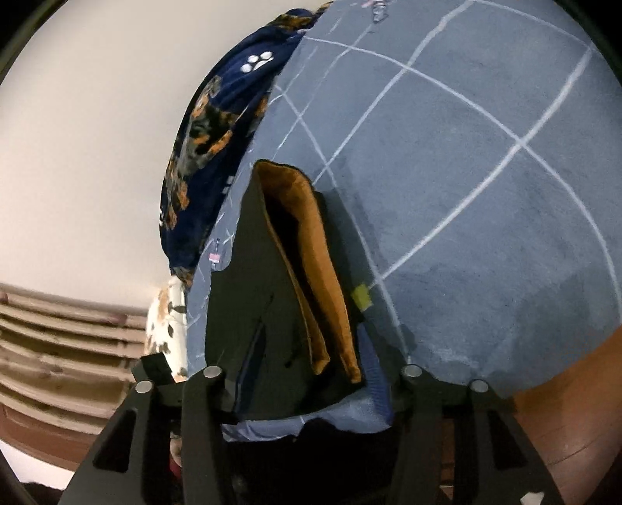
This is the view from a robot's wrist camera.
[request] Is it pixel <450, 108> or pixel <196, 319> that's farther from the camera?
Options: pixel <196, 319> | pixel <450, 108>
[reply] pixel <196, 319>
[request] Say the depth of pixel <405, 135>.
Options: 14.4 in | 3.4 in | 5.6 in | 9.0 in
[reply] 5.6 in
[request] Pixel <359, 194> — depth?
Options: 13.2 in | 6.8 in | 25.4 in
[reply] 6.8 in
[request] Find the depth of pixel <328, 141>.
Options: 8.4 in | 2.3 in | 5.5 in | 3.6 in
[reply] 8.4 in
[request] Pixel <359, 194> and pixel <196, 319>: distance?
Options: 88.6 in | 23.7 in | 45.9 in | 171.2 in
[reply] 23.7 in
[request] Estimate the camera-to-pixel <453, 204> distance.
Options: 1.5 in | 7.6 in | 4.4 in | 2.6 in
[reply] 4.4 in
